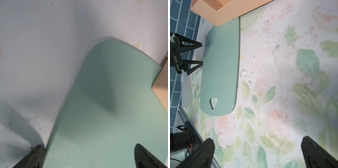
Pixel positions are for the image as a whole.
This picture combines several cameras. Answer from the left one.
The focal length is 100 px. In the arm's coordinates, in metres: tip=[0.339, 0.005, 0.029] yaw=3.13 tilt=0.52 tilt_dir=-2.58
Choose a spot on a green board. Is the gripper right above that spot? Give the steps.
Green board: at (110, 118)
Going straight down, the gripper lands at: (85, 134)
Offset right in the picture: about 0.032 m
Offset up in the picture: about 0.010 m
Picture right, in the arm's axes = (cos(yaw), sin(yaw)) = (cos(3.13), sin(3.13)) = (-1.000, 0.012)
Picture up, in the arm's axes = (-sin(yaw), cos(yaw)) = (-0.012, -1.000)
Move = offset right * picture right + offset up * picture up = 0.032 * (-1.000, 0.012) + 0.010 * (-0.012, -1.000) = (-0.032, -0.010) m
New position = tip + move = (0.339, 0.005) + (-0.032, -0.010) = (0.307, -0.005) m
Distance to move = sqrt((-0.032)^2 + (-0.010)^2) = 0.034 m
Lined up (within 0.02 m)? 0.034 >= 0.02, so no
